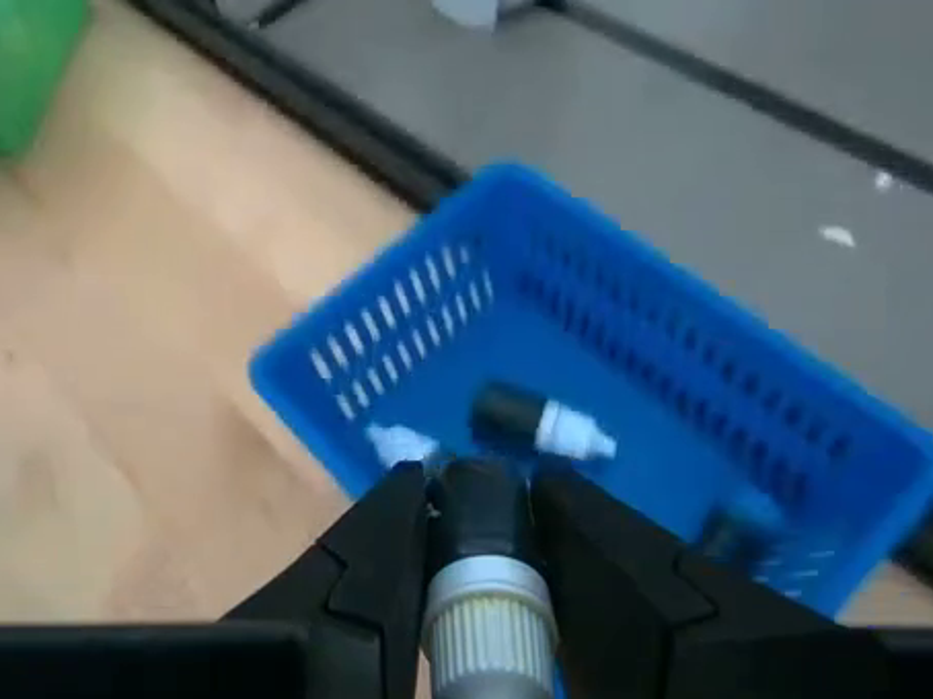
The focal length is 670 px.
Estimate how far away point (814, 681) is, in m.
0.040
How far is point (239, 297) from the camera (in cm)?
27.7
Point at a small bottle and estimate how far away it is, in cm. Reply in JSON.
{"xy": [523, 420], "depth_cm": 21.5}
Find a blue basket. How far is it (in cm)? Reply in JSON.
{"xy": [518, 295], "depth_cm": 25.0}
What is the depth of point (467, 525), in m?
0.087
